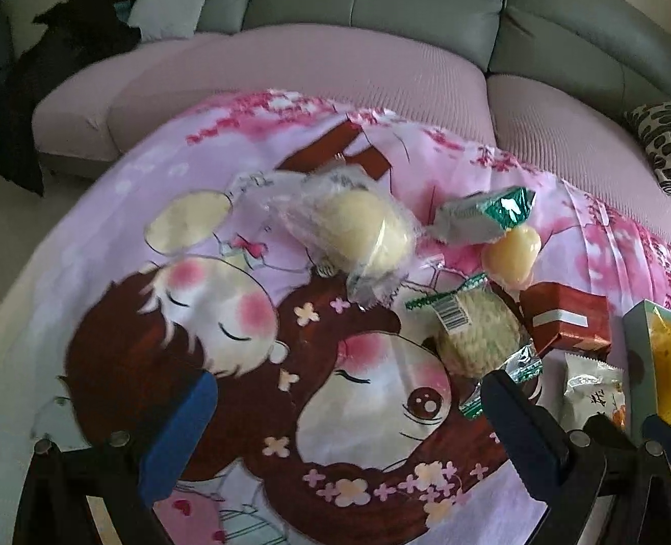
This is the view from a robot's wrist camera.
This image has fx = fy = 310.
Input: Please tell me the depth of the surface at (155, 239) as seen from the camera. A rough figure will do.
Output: about 20 centimetres
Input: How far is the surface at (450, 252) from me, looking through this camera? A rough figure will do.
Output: about 22 centimetres
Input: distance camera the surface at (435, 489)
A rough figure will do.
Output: about 13 centimetres
